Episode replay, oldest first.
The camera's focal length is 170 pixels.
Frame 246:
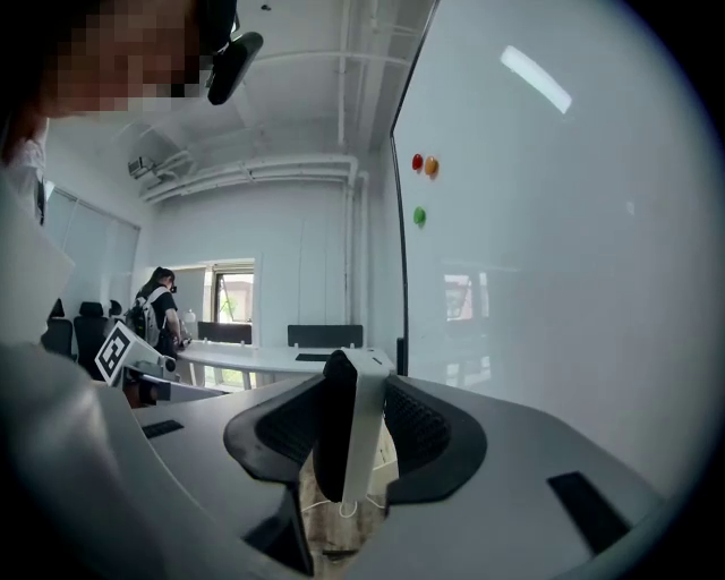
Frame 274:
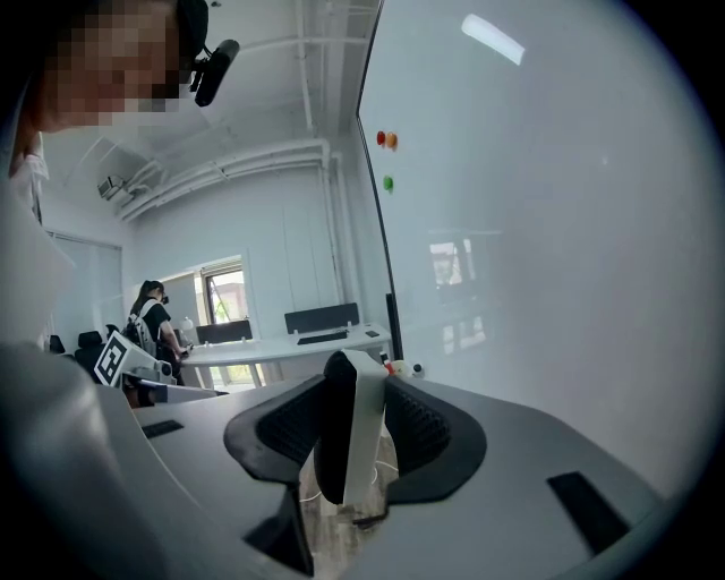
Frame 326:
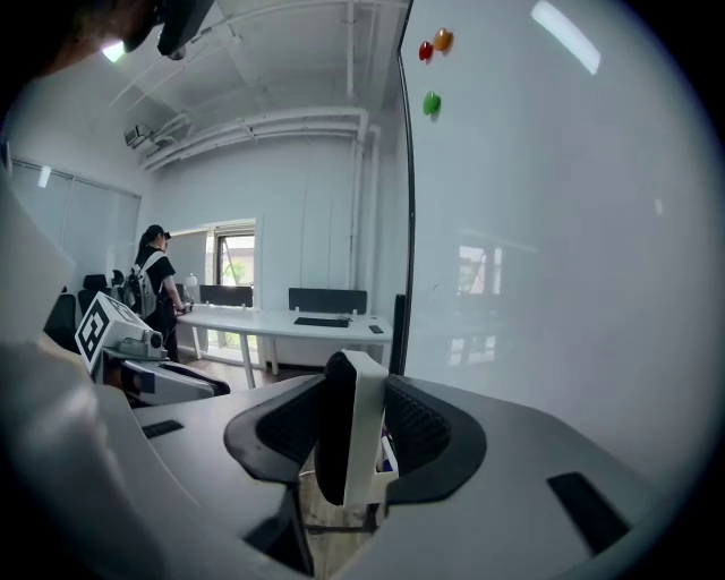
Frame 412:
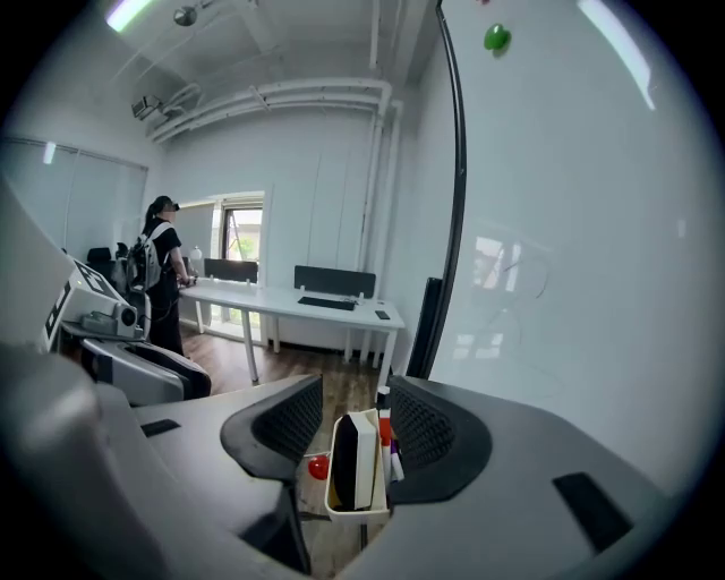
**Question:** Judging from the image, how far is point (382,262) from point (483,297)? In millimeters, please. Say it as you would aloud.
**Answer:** One thousand five hundred seventy-nine millimetres.

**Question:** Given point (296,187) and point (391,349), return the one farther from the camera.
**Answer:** Point (296,187).

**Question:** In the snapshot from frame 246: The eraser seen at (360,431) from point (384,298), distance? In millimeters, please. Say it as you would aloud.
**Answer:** One thousand eight hundred thirty-three millimetres.

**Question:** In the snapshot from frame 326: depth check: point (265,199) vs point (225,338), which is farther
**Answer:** Point (225,338).

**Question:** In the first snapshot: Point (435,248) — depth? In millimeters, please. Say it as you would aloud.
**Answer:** Two hundred twenty-seven millimetres.

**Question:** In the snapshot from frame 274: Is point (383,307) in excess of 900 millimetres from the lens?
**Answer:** Yes.

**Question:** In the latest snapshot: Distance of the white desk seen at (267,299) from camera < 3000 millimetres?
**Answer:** Yes.

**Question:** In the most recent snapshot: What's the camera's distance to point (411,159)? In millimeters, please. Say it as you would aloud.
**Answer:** One thousand four hundred eighty-six millimetres.

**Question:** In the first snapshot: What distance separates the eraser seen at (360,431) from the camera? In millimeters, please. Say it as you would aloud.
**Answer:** Ninety-five millimetres.

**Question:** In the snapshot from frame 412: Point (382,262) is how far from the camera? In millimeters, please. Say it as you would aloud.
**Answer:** One thousand six hundred sixty-one millimetres.

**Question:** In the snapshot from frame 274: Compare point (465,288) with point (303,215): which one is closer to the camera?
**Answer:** Point (465,288).

